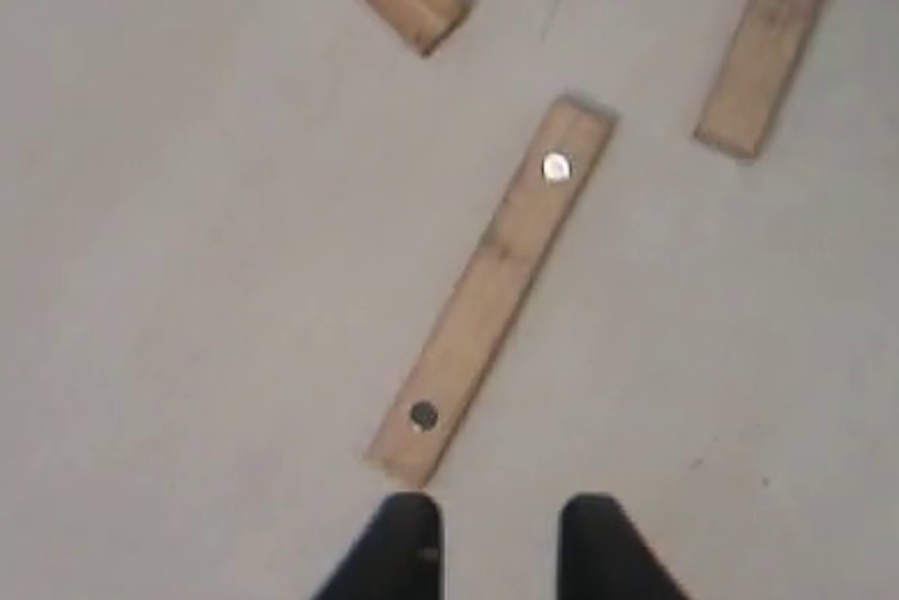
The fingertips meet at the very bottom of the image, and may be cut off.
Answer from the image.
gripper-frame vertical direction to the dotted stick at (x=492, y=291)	down
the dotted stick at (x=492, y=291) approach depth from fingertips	0.186 meters
